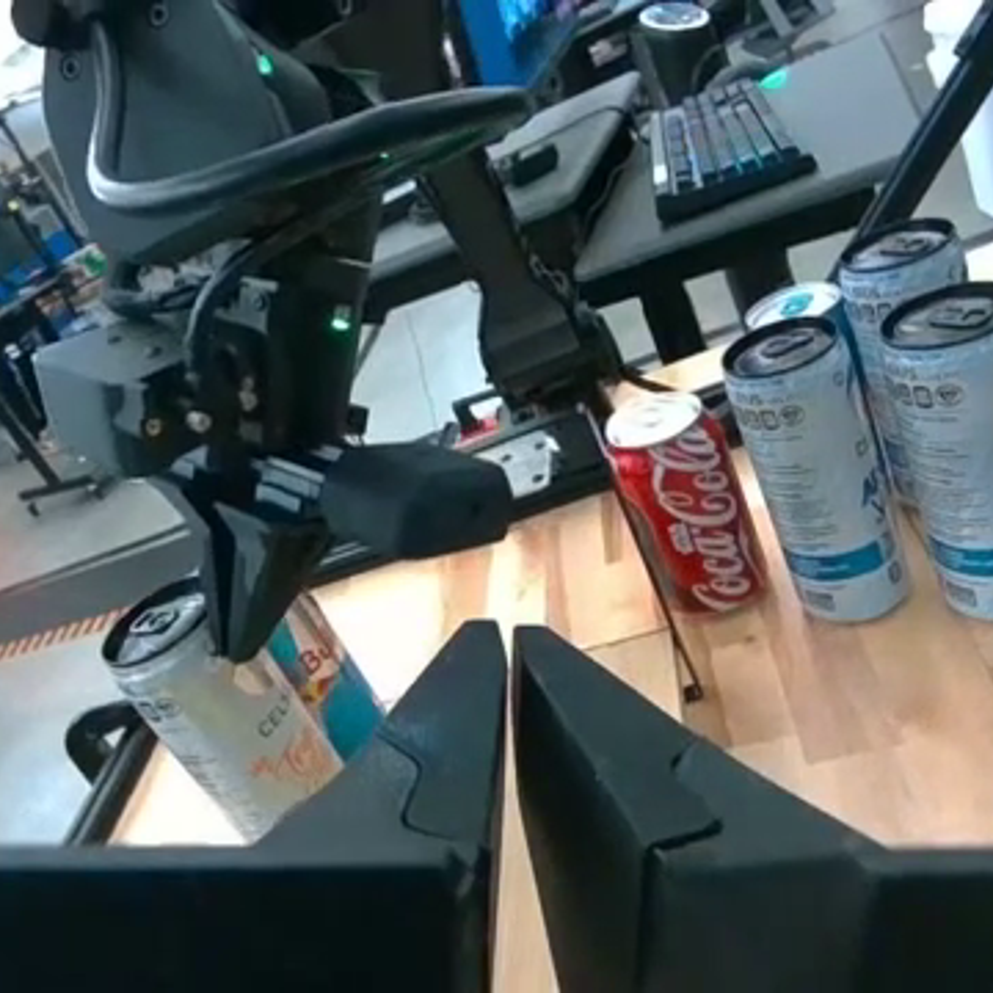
Question: Confirm or deny: the red can at <666, 437> is wider than 3.7 cm. Yes or no?
Answer: yes

Question: Can you tell me whether the red can at <666, 437> or the white can at <958, 335> is closer to the camera?
Answer: The white can is nearer the lens.

Question: What's the spatial distance between the white can at <958, 335> and the red can at <666, 437>, in cm?
Answer: Roughly 14.2 cm in a straight line.

